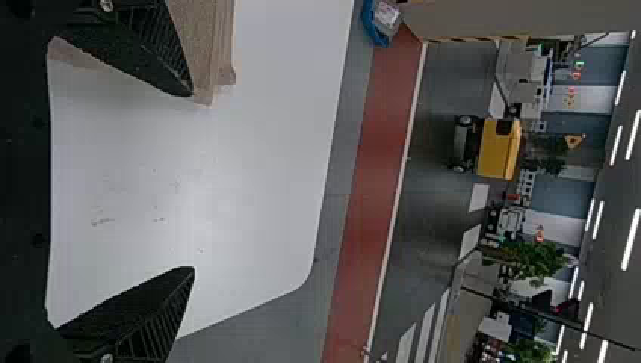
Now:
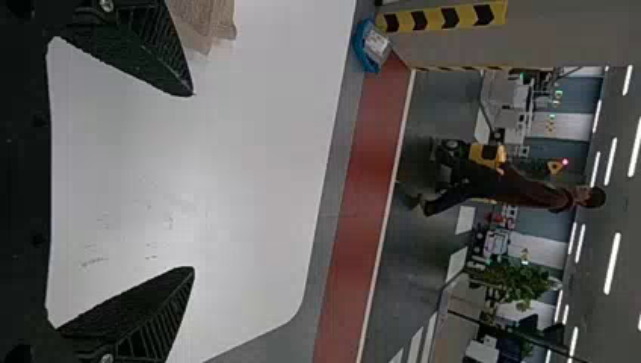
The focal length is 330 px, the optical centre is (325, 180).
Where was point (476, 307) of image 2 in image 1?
[489, 284]
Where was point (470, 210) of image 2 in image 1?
[484, 188]
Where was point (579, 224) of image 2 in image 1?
[598, 200]
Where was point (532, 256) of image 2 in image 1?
[547, 233]
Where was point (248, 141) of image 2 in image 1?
[250, 107]
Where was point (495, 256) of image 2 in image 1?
[509, 233]
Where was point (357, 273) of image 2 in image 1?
[369, 249]
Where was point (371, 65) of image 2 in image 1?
[380, 39]
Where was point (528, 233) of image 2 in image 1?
[543, 210]
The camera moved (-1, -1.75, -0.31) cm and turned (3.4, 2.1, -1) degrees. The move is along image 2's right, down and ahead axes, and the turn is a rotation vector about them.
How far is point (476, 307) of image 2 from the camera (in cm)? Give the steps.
Same point in image 1: (489, 284)
Lens distortion: small
Corrected for the turn = (489, 284) rotated by (-3.4, -2.1, 1) degrees = (475, 307)
Parallax in x = 475 − 476 = -1 px, too small to triangulate
Estimated depth ≈ 872.2 cm
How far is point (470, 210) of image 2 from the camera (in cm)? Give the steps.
Same point in image 1: (484, 188)
Lens distortion: small
Corrected for the turn = (484, 188) rotated by (-3.4, -2.1, 1) degrees = (470, 210)
Parallax in x = 470 − 470 = 0 px, too small to triangulate
Estimated depth ≈ 701.2 cm
